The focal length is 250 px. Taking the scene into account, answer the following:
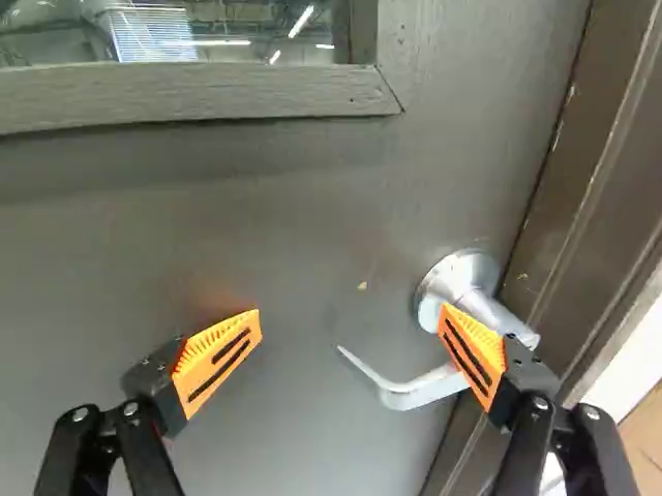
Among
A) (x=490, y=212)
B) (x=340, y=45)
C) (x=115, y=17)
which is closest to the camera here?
(x=115, y=17)

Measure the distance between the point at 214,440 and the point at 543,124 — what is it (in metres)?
0.356

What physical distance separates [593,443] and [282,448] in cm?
25.0

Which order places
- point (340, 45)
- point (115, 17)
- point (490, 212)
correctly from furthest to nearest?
point (490, 212) → point (340, 45) → point (115, 17)

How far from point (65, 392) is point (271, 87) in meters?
0.203

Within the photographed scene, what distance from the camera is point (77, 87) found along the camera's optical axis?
8.2cm

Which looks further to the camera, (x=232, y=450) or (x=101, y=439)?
(x=232, y=450)

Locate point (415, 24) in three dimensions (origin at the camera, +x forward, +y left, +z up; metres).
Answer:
(0.114, -0.035, 0.110)

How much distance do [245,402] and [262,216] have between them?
154 mm

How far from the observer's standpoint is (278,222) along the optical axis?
140 millimetres

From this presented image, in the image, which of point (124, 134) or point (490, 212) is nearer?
point (124, 134)

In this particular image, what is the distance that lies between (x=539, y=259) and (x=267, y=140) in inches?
9.28

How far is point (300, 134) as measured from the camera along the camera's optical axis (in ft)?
0.405

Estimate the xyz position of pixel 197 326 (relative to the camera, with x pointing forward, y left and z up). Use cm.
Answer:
(15.0, 8.8, -4.2)

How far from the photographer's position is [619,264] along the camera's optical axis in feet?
0.559

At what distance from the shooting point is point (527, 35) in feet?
0.467

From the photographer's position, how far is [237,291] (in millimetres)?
150

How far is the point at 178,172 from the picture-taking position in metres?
0.112

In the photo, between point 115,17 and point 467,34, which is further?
point 467,34

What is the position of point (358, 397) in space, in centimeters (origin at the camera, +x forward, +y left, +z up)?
(25.1, -1.8, -14.2)

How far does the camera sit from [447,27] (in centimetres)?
12.5

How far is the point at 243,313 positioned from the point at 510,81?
0.222 meters

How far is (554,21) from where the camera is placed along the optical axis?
0.144 meters
